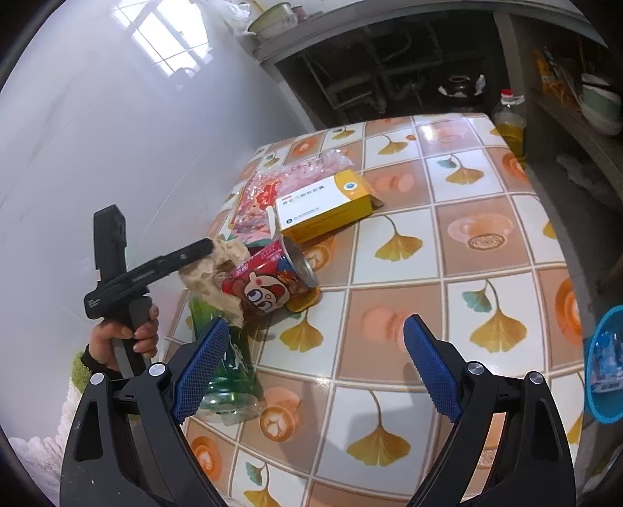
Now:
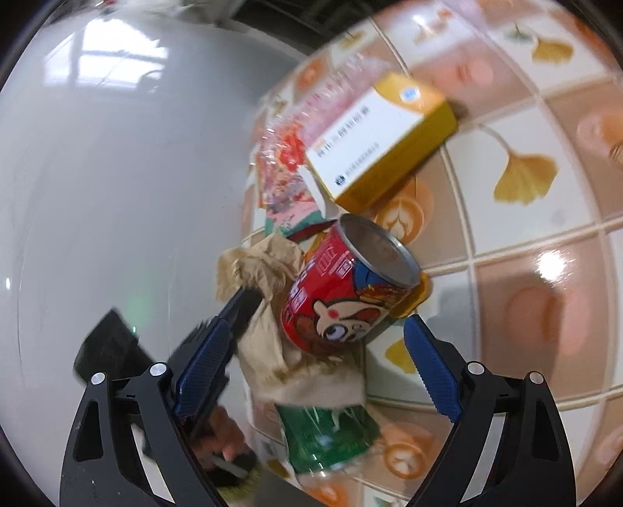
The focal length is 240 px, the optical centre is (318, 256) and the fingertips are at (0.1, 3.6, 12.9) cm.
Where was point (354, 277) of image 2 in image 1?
[278, 263]
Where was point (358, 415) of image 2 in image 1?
[249, 373]
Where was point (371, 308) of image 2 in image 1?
[281, 285]
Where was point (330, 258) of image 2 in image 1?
[270, 250]
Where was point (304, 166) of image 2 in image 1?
[271, 207]
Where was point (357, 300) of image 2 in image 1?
[275, 277]
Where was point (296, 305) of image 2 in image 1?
[238, 273]
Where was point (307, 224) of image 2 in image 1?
[258, 244]
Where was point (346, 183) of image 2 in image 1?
[292, 223]
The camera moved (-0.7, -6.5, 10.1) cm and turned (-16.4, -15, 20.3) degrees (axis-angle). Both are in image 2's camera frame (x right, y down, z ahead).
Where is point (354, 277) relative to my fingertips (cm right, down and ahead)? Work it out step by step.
Same point in image 1: (278, 263)
Lens distortion: small
Without the rotation = (278, 263) rotated by (16.4, 15, -20.3) degrees = (333, 197)
Shift in y = 197 − 277 = -80 px
Pixels from centre = 197 − 256 = -59 px
Depth = (focal length × move down − pixels from centre × move ahead) ÷ shift = (240 × (-6.5) − (-59) × 10.1) ÷ (-80) = (-1560 − (-595.9)) ÷ (-80) = -964.1 ÷ (-80) = 12.1 cm
Right of the camera = (x − centre x) × depth ÷ focal length = (354 − 318) × 12.1 ÷ 240 = 1.8 cm
Down from the camera = (y − centre y) × depth ÷ focal length = (277 − 256) × 12.1 ÷ 240 = 1.1 cm
Offset = (right, down, depth) − fingertips = (1.8, 1.1, 12.1) − (0.1, 3.6, 12.9) = (1.7, -2.5, -0.8) cm
Between the fingers? no
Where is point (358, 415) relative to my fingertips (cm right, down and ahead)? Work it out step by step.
Same point in image 1: (249, 373)
Lens distortion: too large to triangulate
Depth ≈ 16.1 cm
Right of the camera ≈ 3.2 cm
Down from the camera ≈ 12.8 cm
Offset = (right, down, depth) − fingertips = (3.2, 12.8, 16.1) − (0.1, 3.6, 12.9) = (3.1, 9.2, 3.2) cm
Between the fingers? no
